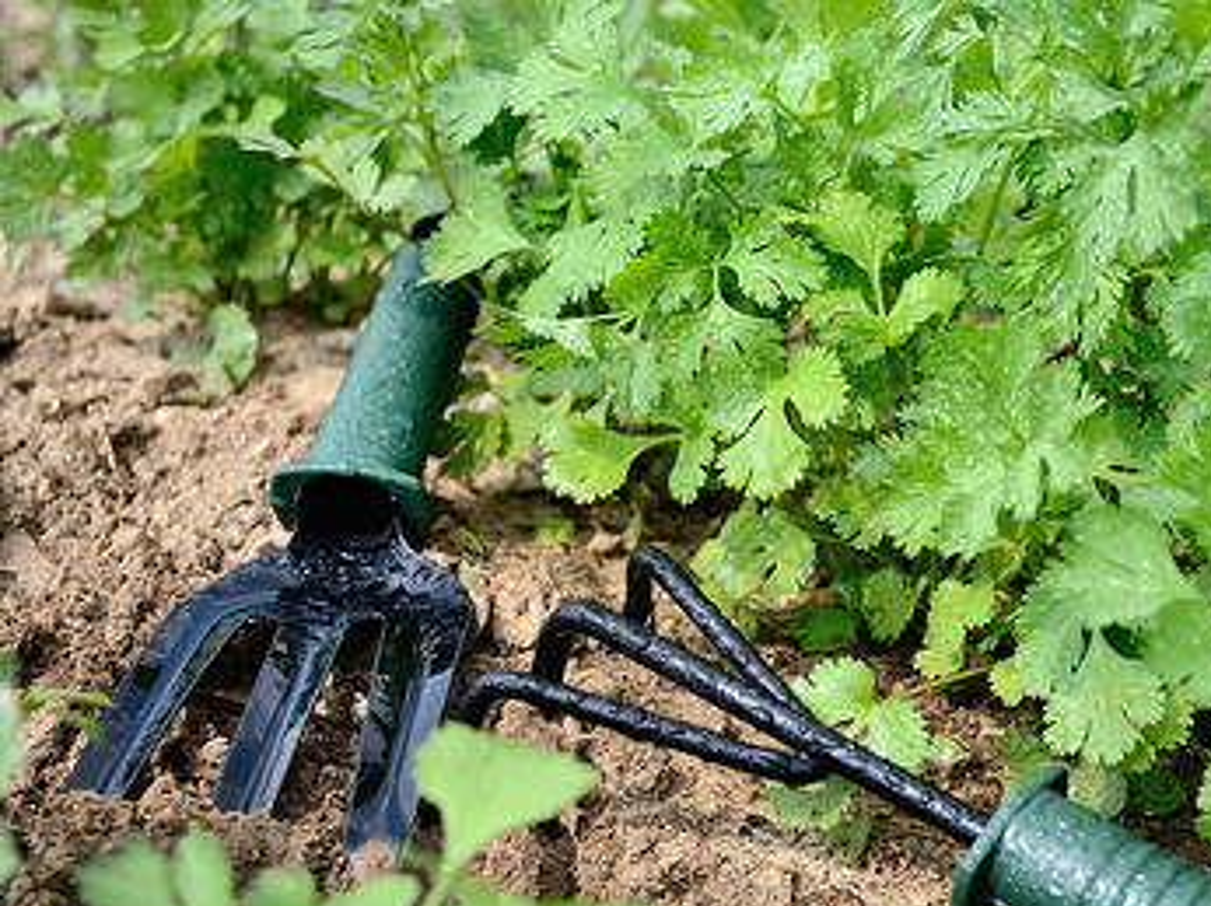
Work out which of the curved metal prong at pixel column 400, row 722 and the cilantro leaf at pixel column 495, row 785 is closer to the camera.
the cilantro leaf
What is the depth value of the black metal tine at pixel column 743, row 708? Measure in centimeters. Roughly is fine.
62 cm
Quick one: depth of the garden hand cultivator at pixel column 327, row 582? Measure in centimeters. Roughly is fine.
69 cm
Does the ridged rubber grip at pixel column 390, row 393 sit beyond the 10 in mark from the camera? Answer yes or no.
yes
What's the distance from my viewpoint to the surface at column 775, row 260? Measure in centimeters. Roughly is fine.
65 cm
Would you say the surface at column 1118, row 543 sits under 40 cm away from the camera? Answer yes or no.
no
